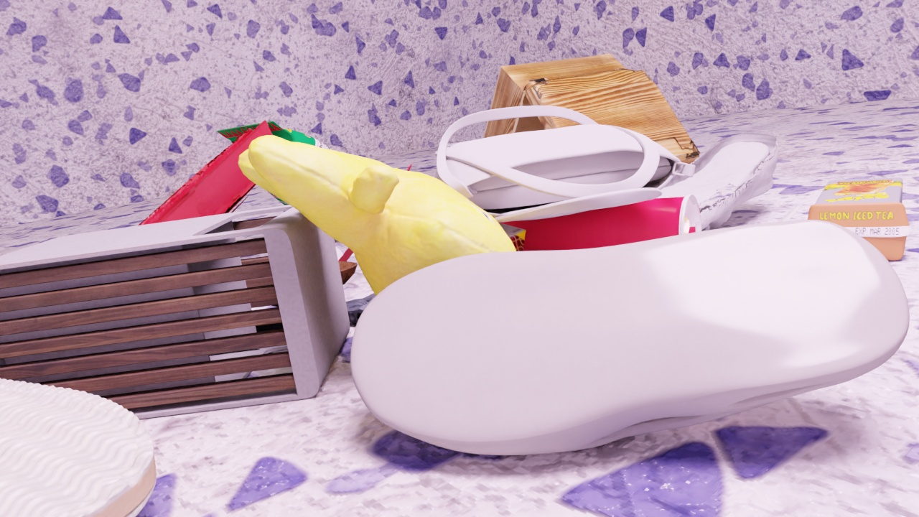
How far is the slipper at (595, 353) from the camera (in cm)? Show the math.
Opposite edges: (349, 367), (908, 307)
Physical size across the view ≈ 29.6 cm
Apparent size = √((908 − 349)² + (367 − 307)²) = 562 px
Focal length ≈ 660 px
Distance from the camera = focal length × physical size ÷ apparent size = 660 × 29.6 ÷ 562 = 34.8 cm
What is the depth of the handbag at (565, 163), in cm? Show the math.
Opposite edges: (438, 177), (670, 151)
Physical size across the view ≈ 18.4 cm
Apparent size = √((670 − 438)² + (177 − 151)²) = 233 px
Distance from the camera = focal length × physical size ÷ apparent size = 660 × 18.4 ÷ 233 = 52.1 cm
